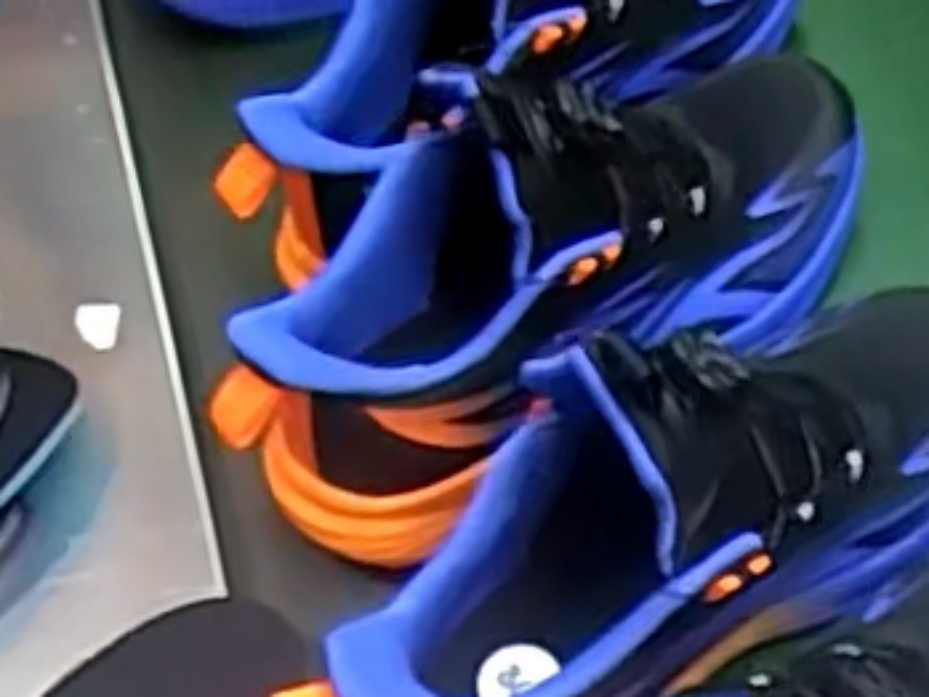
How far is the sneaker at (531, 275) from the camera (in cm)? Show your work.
Edges: (233, 451), (836, 79)
Physical size across the view ≈ 24.0 cm
Apparent size = √((836 − 233)² + (451 − 79)²) = 709 px
Focal length ≈ 1580 px
Distance from the camera = focal length × physical size / apparent size = 1580 × 24.0 / 709 = 53.5 cm
